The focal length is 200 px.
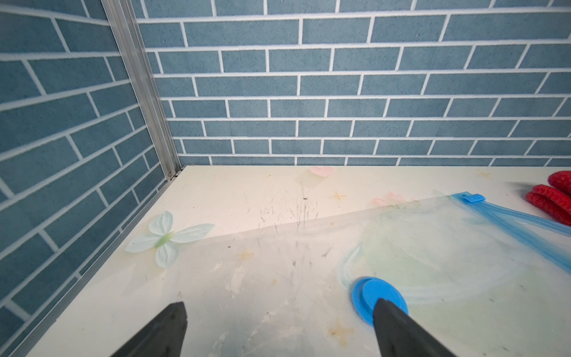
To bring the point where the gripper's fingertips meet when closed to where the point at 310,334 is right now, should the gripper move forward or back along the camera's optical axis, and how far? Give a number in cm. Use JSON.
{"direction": "forward", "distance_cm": 9.5}

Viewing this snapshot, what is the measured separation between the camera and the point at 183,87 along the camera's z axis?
1.389 feet

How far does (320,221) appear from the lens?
1.015 feet

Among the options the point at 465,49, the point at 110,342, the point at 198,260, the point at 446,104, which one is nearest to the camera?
the point at 110,342

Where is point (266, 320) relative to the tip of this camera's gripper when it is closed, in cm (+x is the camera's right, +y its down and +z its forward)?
(-1.4, 7.2, 10.5)

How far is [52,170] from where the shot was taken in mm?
264

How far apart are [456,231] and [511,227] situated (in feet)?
0.284

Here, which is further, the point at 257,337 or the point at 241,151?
the point at 241,151

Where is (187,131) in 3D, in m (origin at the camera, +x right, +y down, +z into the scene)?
(-0.219, -0.127, 0.472)

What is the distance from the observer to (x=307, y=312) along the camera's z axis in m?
0.206

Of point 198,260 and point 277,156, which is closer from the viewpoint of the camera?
point 198,260

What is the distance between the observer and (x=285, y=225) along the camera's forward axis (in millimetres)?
306

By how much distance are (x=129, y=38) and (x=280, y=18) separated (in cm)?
27.3

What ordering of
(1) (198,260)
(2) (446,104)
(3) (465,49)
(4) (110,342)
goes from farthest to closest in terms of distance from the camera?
(2) (446,104) → (3) (465,49) → (1) (198,260) → (4) (110,342)

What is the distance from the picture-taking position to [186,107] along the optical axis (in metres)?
0.444

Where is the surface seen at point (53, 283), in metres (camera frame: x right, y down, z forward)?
(-0.297, 0.114, 0.261)

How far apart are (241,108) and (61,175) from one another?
30.9 centimetres

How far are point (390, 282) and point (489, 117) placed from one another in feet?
1.435

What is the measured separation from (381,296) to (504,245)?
20.3 centimetres

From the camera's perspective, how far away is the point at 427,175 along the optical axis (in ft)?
1.356

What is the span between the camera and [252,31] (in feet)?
1.204

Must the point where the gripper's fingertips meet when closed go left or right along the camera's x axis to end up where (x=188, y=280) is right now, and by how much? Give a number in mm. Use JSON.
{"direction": "left", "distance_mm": 108}

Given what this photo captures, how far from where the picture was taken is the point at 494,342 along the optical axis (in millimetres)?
182

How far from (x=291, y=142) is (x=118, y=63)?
1.158ft

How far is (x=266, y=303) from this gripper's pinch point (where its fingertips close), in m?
0.135

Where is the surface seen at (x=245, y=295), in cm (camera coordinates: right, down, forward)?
(-3.8, 10.9, 22.1)

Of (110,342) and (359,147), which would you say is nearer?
(110,342)
